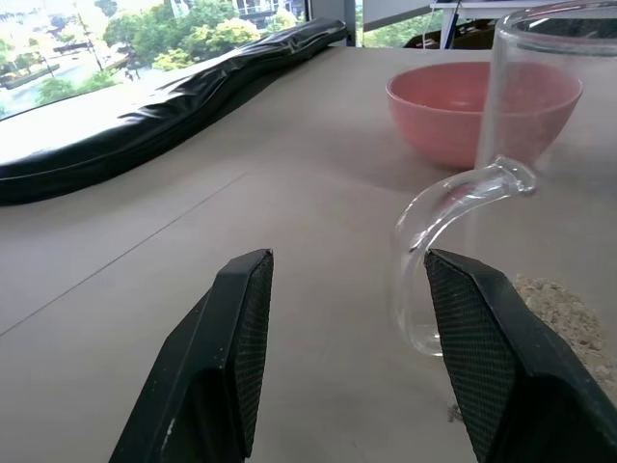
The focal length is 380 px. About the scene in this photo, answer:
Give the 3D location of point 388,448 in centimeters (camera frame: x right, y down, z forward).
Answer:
(1.9, 5.5, 9.6)

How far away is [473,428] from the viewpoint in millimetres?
71

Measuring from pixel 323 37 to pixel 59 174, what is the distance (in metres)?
0.42

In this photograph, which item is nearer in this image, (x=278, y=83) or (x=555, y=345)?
(x=555, y=345)

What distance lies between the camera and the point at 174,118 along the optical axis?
35.5cm

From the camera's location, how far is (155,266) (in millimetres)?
213

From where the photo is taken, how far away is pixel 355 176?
270 millimetres

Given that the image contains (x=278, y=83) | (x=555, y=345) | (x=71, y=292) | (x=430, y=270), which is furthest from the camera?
(x=278, y=83)

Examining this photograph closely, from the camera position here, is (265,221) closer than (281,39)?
Yes

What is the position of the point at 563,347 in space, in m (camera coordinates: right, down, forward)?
(0.041, 0.019, 0.061)

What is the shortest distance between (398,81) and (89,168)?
26.0 cm

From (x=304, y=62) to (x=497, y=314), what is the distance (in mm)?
565

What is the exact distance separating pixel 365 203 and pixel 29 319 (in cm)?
19.4

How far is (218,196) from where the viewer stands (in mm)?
274

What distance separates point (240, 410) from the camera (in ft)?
0.21

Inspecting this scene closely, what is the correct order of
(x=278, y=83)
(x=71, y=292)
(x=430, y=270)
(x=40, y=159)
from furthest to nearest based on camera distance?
(x=278, y=83), (x=40, y=159), (x=71, y=292), (x=430, y=270)

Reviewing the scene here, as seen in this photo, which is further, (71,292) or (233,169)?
(233,169)

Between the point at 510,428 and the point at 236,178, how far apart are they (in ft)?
0.85

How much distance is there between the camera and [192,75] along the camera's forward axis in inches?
15.33

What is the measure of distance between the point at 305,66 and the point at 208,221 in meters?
0.39

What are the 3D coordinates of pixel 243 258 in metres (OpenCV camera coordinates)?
(-0.017, 0.006, 0.091)

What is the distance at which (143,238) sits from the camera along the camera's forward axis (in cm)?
24.0

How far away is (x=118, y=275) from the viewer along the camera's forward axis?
0.21 m
